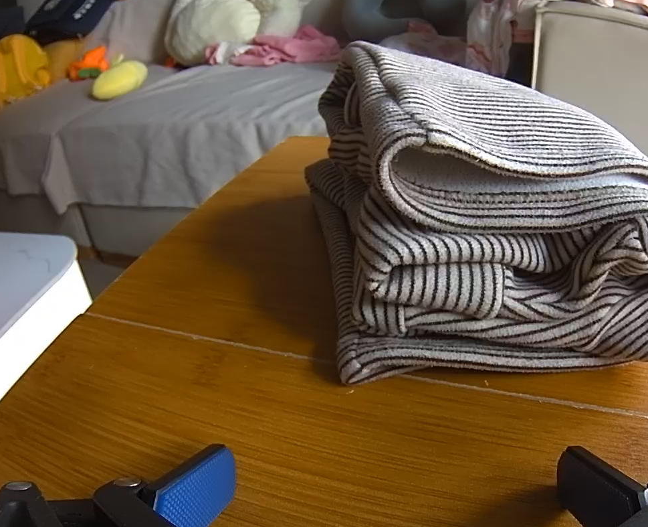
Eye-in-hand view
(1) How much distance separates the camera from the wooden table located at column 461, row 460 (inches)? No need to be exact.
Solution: Roughly 6 in from the viewpoint.
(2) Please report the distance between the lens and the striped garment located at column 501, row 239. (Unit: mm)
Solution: Estimated at 164 mm.
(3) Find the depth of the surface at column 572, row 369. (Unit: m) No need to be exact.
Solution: 0.17 m from the camera.
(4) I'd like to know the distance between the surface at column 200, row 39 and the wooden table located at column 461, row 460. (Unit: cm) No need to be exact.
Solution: It comes to 145 cm.
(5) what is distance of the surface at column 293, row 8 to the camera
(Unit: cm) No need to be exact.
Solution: 123 cm, roughly.
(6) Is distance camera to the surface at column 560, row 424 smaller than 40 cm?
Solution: yep
